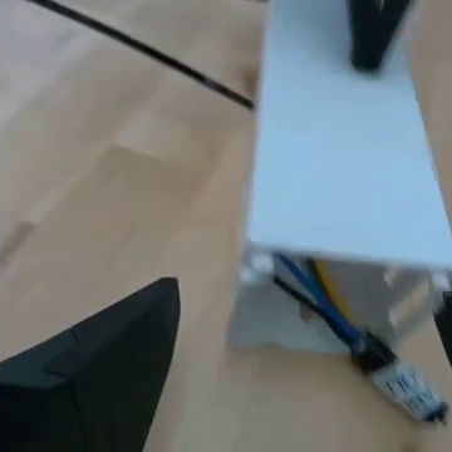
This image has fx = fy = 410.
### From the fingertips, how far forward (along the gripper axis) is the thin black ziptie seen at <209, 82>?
About 11.9 cm.

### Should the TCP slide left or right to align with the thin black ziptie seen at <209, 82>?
Left.

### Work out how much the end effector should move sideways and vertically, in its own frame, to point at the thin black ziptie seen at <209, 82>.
Left by 4.3 cm, then up by 5.5 cm.

